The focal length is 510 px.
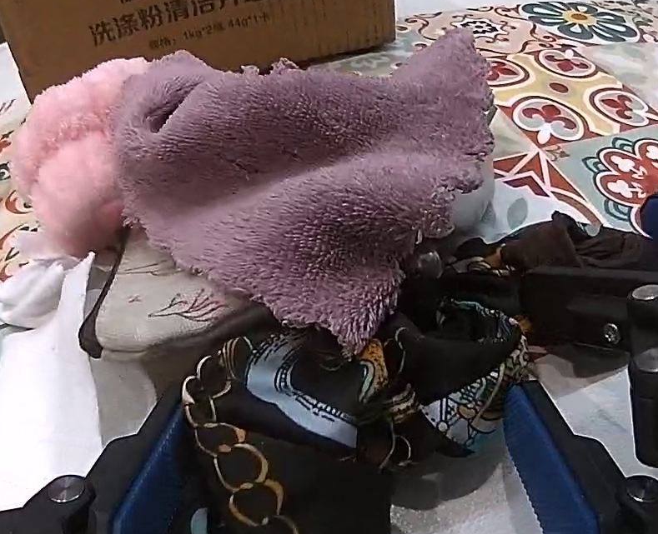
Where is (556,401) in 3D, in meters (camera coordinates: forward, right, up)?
(0.136, 0.066, -0.040)

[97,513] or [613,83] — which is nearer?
[97,513]

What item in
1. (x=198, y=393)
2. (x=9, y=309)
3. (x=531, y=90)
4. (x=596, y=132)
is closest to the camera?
(x=198, y=393)

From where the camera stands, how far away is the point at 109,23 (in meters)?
0.243

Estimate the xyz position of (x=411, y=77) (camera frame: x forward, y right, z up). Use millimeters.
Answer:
(145, 24, 57)

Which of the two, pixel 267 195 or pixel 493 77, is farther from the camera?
pixel 493 77

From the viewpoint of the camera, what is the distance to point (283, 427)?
9.6 cm

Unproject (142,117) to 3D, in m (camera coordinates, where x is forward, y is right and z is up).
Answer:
(0.143, -0.057, 0.045)

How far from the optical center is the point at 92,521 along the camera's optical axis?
7.0 cm

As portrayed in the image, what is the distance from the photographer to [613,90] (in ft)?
0.821

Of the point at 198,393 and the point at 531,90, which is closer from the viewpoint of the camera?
the point at 198,393

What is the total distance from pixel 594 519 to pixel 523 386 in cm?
4.3

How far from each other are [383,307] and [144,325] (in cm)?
5.9

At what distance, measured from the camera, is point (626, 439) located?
12.3cm

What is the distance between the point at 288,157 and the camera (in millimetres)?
137

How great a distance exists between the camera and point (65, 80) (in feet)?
0.847

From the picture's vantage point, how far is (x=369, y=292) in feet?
0.396

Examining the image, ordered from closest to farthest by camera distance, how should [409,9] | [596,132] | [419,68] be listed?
[419,68] < [596,132] < [409,9]

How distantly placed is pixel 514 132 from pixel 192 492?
8.24 inches

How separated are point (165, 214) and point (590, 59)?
0.280 m

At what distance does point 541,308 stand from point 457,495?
0.056 m

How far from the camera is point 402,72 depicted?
0.490ft

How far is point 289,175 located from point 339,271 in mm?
32
